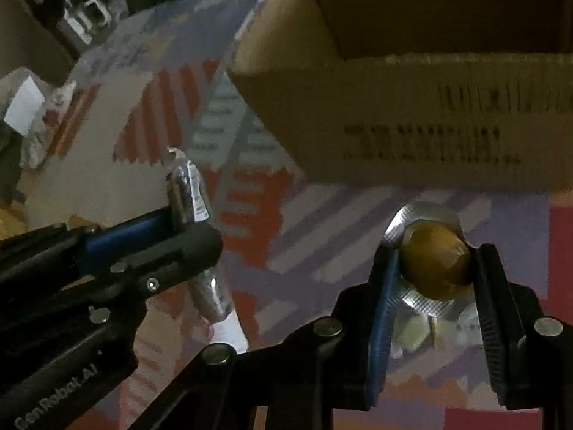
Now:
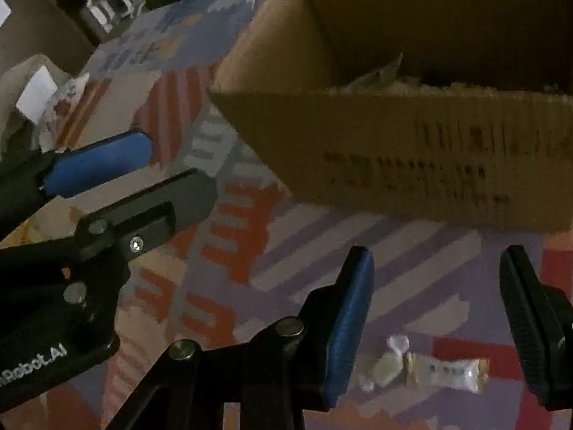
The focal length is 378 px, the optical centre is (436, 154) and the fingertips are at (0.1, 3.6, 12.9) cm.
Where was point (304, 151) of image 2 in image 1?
[323, 125]
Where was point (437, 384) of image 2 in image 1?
[465, 343]
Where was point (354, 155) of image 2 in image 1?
[375, 125]
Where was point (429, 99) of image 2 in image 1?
[452, 64]
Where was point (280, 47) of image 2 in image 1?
[291, 32]
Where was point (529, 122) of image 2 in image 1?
[542, 81]
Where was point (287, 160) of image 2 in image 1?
[303, 137]
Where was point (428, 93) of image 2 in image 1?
[450, 60]
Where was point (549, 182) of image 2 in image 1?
[558, 139]
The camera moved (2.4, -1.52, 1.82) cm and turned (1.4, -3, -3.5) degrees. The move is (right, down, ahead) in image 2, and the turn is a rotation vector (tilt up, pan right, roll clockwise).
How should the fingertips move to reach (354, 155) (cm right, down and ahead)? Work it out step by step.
Same point in image 1: (375, 125)
Lens distortion: small
With the camera's turn undone = (375, 125) rotated by (-1.4, 3, 3.5) degrees = (397, 131)
Parallax in x = 397 − 354 = 43 px
Pixels from centre = 397 − 436 = -39 px
Depth = (focal length × move right − pixels from centre × move ahead) ÷ parallax = (378 × 2.4 − (-39) × 1.82) ÷ 43 = (907.2 − (-70.98)) ÷ 43 = 978.18 ÷ 43 = 22.7 cm
Right of the camera = (x − centre x) × depth ÷ focal length = (354 − 436) × 22.7 ÷ 378 = -4.9 cm
Down from the camera = (y − centre y) × depth ÷ focal length = (155 − 154) × 22.7 ÷ 378 = 0.1 cm
Offset = (right, down, depth) − fingertips = (-4.9, 0.1, 22.7) − (0.1, 3.6, 12.9) = (-5.0, -3.5, 9.8) cm
Between the fingers? no
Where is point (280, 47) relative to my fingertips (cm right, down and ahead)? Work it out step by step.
Same point in image 1: (291, 32)
Lens distortion: large, but it has little effect on this depth
With the camera's turn undone = (291, 32) rotated by (-1.4, 3, 3.5) degrees = (321, 36)
Parallax in x = 321 − 280 = 41 px
Pixels from centre = 321 − 436 = -115 px
Depth = (focal length × move right − pixels from centre × move ahead) ÷ parallax = (378 × 2.4 − (-115) × 1.82) ÷ 41 = (907.2 − (-209.3)) ÷ 41 = 1116.5 ÷ 41 = 27.2 cm
Right of the camera ≈ -12.3 cm
Down from the camera ≈ -8.5 cm
Offset = (right, down, depth) − fingertips = (-12.3, -8.5, 27.2) − (0.1, 3.6, 12.9) = (-12.4, -12.1, 14.3) cm
Between the fingers? no
